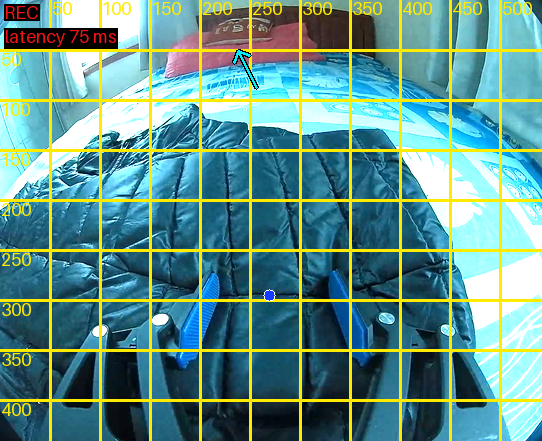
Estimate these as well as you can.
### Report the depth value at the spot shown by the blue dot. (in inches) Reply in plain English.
Close to 4.3 inches.

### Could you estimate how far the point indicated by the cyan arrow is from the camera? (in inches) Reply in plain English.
About 31.7 inches from the camera.

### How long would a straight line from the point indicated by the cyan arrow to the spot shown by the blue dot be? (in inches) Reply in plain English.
43.0 inches

